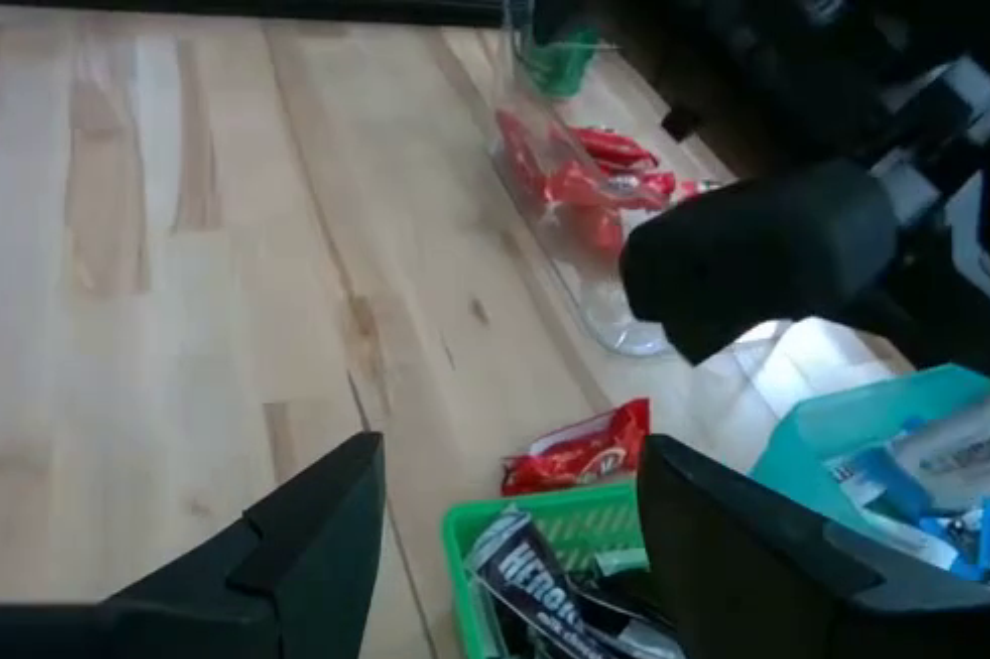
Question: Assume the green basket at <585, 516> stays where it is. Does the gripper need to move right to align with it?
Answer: Yes.

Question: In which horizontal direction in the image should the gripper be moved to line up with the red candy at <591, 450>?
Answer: Right.

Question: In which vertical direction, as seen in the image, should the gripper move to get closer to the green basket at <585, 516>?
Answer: Down.

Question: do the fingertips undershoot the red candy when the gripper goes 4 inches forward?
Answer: Yes.

